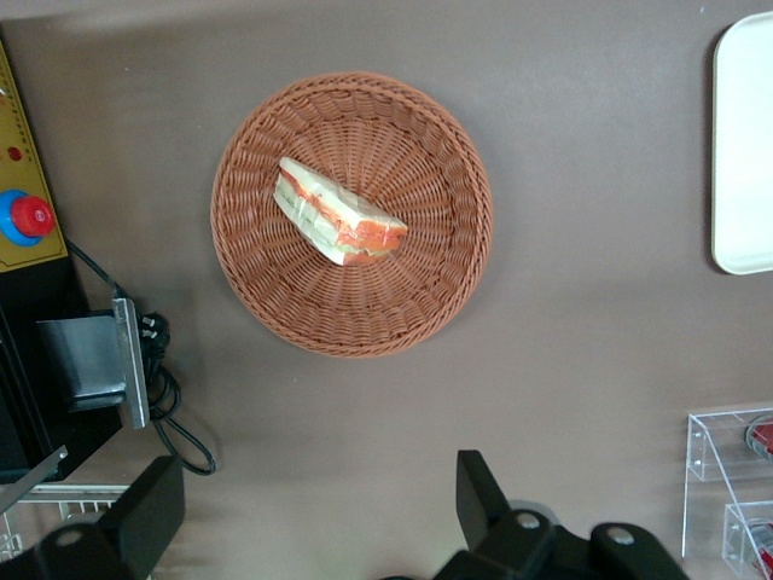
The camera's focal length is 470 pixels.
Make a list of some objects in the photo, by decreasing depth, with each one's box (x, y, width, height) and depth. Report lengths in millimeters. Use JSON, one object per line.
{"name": "white wire rack", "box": [0, 483, 128, 79], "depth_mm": 668}
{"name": "clear acrylic container", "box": [682, 408, 91, 171], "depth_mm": 612}
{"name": "brown wicker basket", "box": [211, 72, 282, 286], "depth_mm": 504}
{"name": "white tray", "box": [713, 12, 60, 262], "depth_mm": 490}
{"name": "sandwich", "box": [274, 157, 133, 108], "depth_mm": 422}

